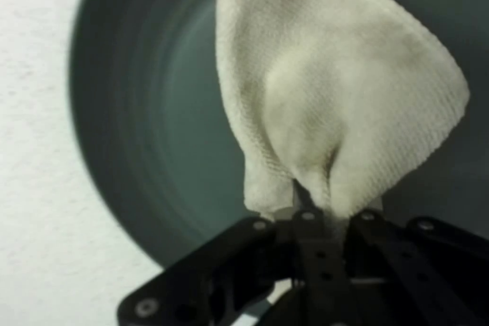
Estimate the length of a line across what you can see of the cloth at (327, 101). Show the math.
Physical size ≈ 9.7 cm
Opposite edges: (222, 101), (467, 101)
Size in pixels = 467 - 222 = 245 px
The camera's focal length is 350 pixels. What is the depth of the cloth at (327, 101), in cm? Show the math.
Depth = focal length · physical size / size in pixels = 350 · 9.7 / 245 = 13.9 cm
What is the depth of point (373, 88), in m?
0.139
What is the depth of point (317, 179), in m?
0.144
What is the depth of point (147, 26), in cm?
17.9
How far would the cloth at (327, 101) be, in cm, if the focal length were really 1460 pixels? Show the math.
Depth = focal length · physical size / size in pixels = 1460 · 9.7 / 245 = 57.8 cm
